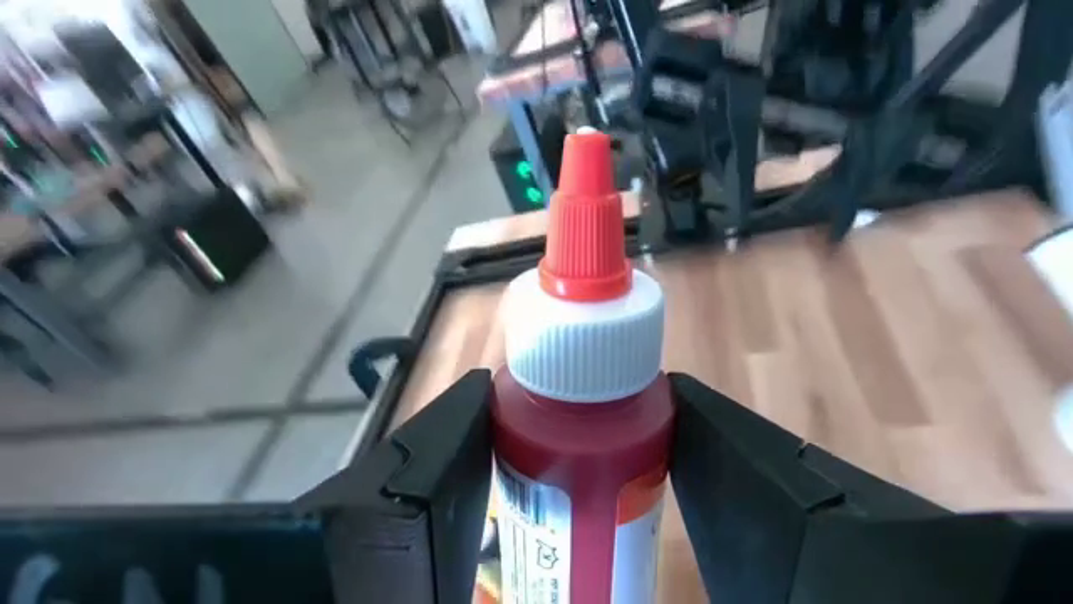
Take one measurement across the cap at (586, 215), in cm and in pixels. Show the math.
Physical size: about 1.1 cm
Endpoints: (548, 221), (621, 210)
Size in pixels = sqrt((621 - 548)^2 + (221 - 210)^2) = 74 px
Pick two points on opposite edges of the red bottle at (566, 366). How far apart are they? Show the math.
Physical size: about 2.4 cm
Endpoints: (505, 366), (658, 366)
Size in pixels = 658 - 505 = 153 px
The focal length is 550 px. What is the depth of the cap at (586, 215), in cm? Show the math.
Depth = focal length * physical size / size in pixels = 550 * 1.1 / 74 = 8.2 cm
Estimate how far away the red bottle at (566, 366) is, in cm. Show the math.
Depth = focal length * physical size / size in pixels = 550 * 2.4 / 153 = 8.6 cm
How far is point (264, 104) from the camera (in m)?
5.101
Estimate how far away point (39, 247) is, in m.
3.004
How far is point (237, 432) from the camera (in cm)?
226.3
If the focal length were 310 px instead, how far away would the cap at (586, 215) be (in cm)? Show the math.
Depth = focal length * physical size / size in pixels = 310 * 1.1 / 74 = 4.6 cm
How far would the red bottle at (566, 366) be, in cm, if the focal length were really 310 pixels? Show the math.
Depth = focal length * physical size / size in pixels = 310 * 2.4 / 153 = 4.9 cm
